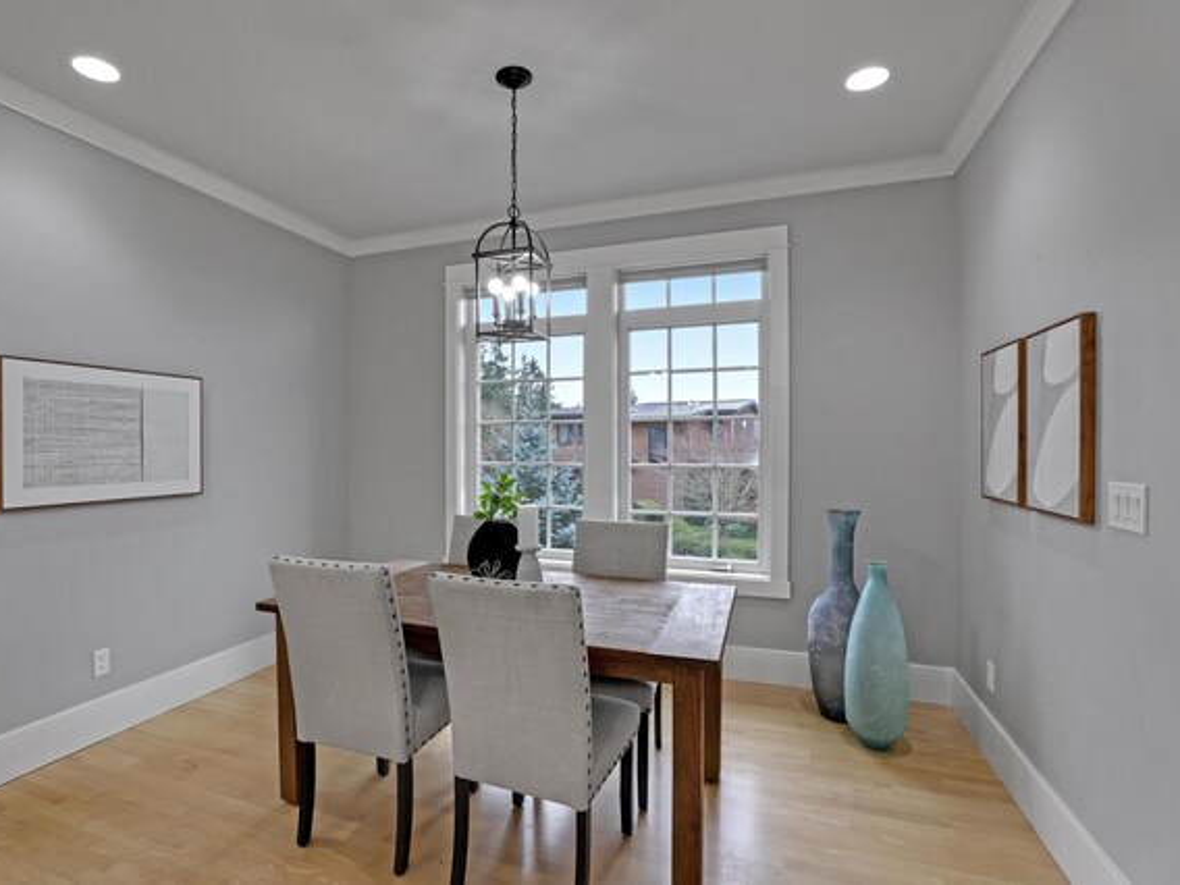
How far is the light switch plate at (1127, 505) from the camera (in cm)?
168.2
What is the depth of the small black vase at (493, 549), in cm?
237.7
